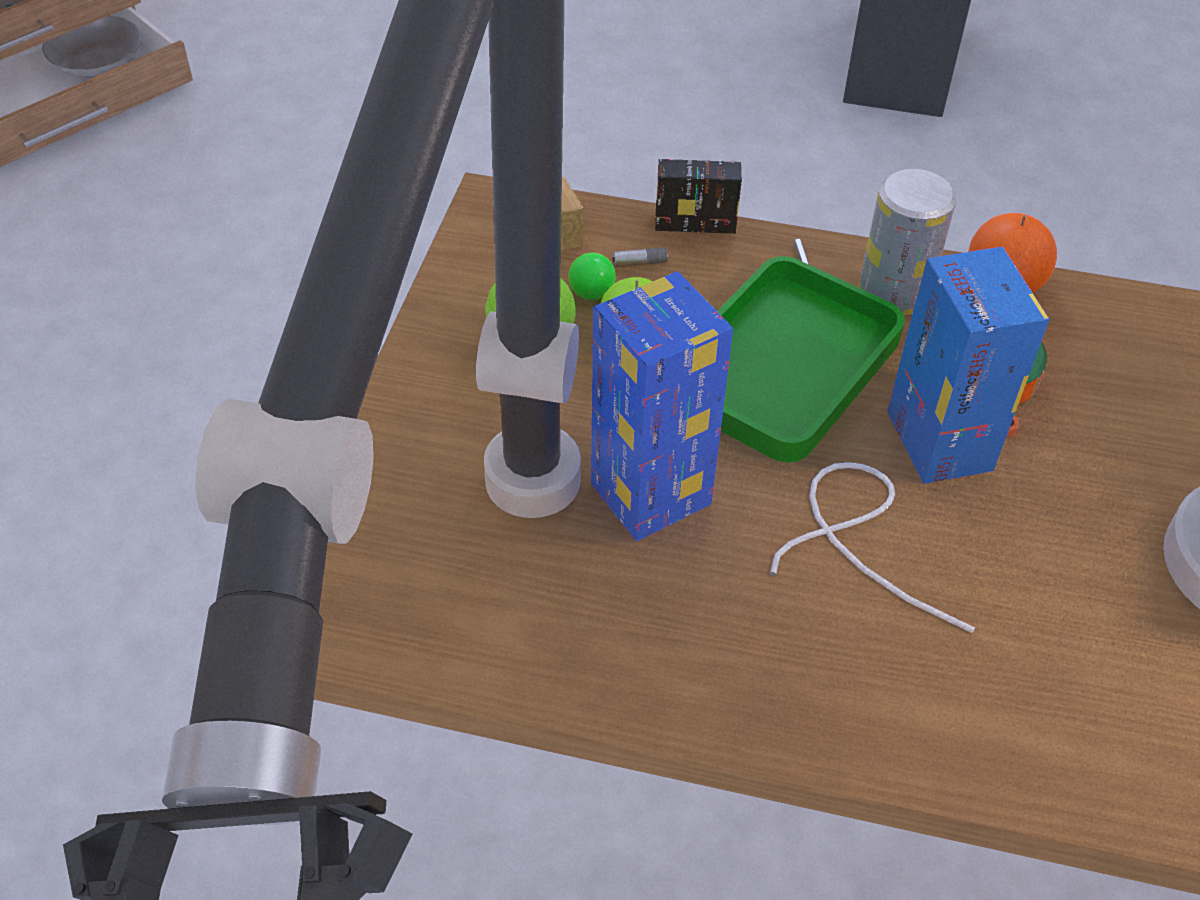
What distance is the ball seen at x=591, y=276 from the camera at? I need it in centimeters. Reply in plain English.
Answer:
The distance between the lens and the ball seen at x=591, y=276 is 122 centimetres.
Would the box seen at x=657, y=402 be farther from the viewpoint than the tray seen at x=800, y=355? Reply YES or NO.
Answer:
NO
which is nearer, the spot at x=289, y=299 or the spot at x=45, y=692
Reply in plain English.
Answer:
Looking at the spot at x=289, y=299 and the spot at x=45, y=692, what sits nearer the lens is the spot at x=45, y=692.
